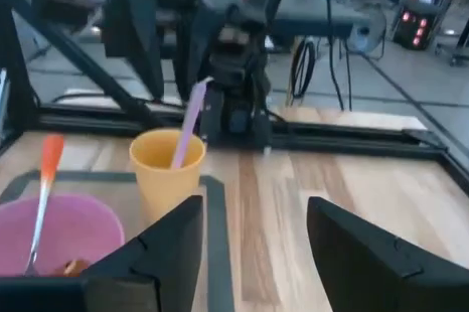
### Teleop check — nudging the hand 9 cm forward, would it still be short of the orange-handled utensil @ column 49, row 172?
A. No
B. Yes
B

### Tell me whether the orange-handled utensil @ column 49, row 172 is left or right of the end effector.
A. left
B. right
A

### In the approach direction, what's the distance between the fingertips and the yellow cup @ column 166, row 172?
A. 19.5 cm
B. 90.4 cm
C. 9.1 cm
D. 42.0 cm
A

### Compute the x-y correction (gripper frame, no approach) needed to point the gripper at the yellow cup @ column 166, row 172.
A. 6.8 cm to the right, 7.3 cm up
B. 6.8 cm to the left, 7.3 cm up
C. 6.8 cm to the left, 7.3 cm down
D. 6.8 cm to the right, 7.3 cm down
C

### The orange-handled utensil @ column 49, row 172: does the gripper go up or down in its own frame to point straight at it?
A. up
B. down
B

